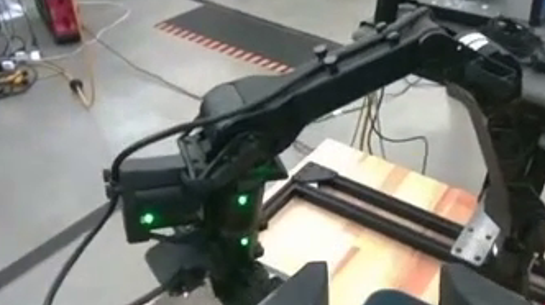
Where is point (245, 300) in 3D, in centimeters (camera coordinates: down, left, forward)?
(14.7, 2.6, 52.3)

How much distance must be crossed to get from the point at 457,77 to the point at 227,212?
24.8 centimetres

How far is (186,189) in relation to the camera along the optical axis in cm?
47.3

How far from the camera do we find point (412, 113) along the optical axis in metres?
2.802

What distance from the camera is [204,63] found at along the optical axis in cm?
321.8

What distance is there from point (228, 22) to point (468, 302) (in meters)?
3.749

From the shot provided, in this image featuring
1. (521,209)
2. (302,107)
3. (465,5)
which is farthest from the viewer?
(465,5)

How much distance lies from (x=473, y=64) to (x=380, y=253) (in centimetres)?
40.4

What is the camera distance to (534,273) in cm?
76.4

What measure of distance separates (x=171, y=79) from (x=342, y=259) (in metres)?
2.407

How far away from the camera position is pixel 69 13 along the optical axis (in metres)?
3.329

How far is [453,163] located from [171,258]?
2158 millimetres

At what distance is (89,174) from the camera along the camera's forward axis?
2.364 metres

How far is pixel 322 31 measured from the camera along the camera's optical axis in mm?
3589

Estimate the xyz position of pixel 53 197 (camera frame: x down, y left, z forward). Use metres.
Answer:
(0.186, 0.870, 2.244)

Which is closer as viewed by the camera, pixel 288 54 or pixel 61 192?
pixel 61 192

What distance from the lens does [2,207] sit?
86.66 inches

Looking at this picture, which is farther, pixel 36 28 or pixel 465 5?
pixel 36 28

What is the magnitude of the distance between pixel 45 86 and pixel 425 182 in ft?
8.336

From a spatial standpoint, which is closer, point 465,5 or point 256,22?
point 465,5

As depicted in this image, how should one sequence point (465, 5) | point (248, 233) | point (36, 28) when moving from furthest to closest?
point (36, 28), point (465, 5), point (248, 233)

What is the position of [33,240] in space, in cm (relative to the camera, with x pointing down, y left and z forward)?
(32.8, 87.0, 205.0)

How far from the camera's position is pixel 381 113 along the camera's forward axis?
2.797 meters
